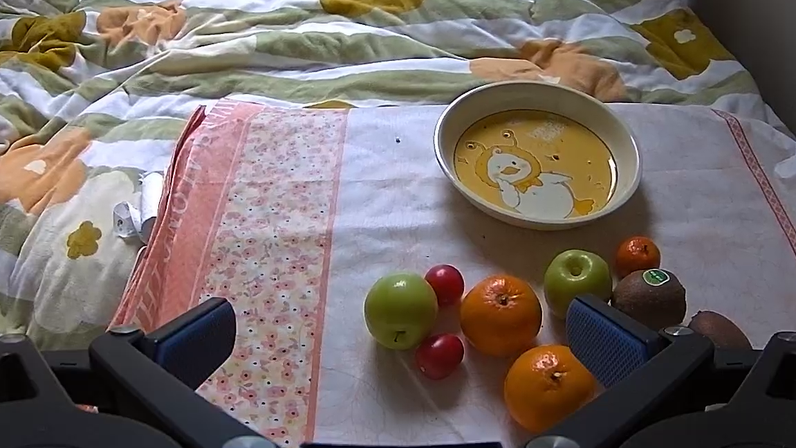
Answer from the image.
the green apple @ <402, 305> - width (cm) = 5.0
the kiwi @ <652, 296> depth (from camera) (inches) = 13.4
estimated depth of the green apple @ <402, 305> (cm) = 34.7
